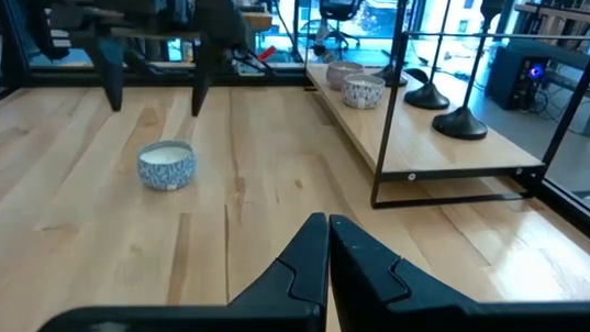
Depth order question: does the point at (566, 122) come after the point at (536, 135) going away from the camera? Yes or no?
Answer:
no
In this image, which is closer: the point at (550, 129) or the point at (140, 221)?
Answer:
the point at (140, 221)
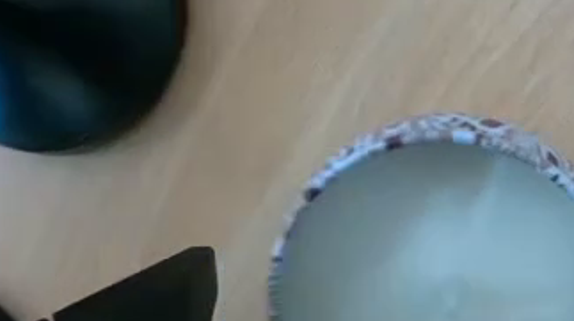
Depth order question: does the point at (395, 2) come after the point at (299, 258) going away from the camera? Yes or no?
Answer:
yes
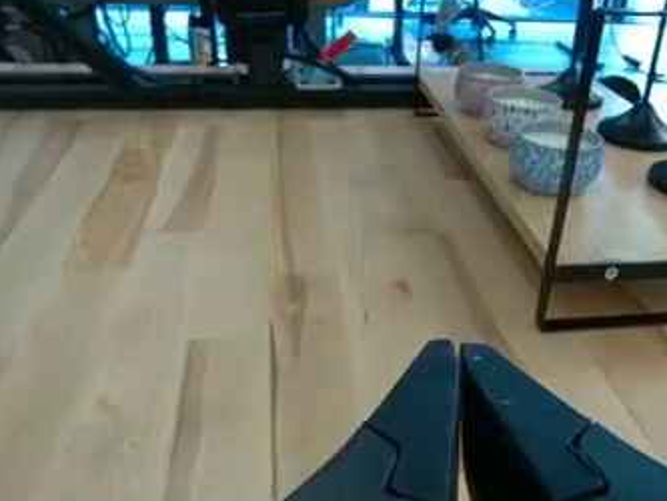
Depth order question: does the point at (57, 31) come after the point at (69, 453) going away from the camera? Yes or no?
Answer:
yes
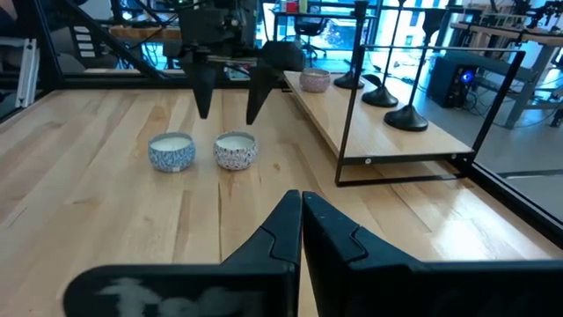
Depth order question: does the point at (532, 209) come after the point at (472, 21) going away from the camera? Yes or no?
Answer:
no
